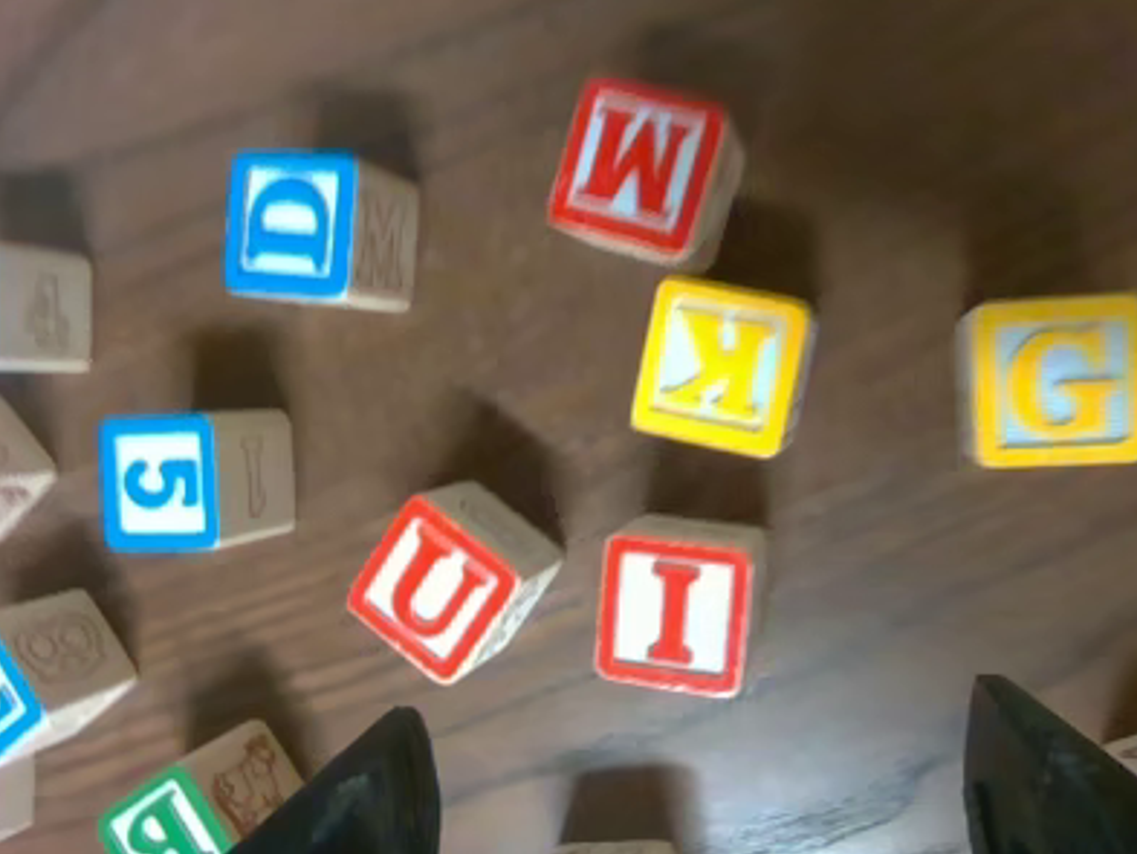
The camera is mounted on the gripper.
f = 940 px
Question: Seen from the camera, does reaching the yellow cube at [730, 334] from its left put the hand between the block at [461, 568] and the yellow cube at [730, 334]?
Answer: Yes.

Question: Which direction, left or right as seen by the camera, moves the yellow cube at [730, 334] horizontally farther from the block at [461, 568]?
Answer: Right.

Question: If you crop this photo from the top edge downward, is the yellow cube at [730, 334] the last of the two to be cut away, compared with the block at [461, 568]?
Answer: No.

